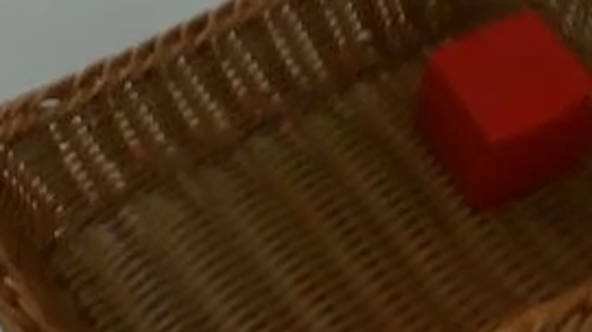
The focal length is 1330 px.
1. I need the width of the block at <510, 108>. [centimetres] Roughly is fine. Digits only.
7
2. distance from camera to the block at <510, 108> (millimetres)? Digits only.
491
